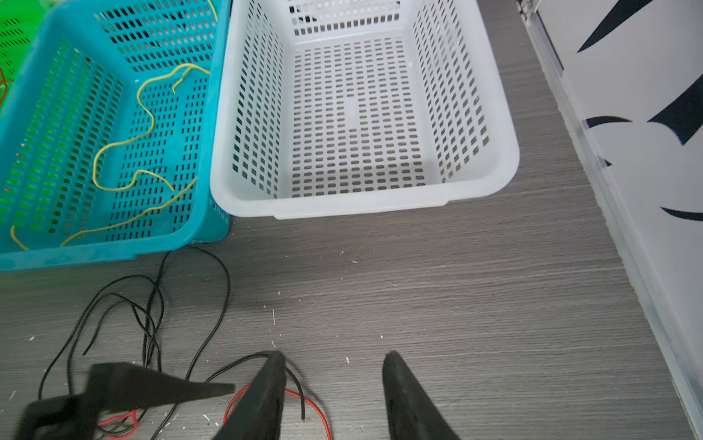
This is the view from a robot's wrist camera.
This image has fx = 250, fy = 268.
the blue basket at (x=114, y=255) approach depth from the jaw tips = 4.4 inches
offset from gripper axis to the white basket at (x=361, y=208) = right 0.7 inches, then up 0.3 inches
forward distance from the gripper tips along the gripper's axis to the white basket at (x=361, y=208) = 4.7 inches
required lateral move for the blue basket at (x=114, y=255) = left
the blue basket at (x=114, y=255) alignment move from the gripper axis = left 7.6 inches, then down 1.2 inches
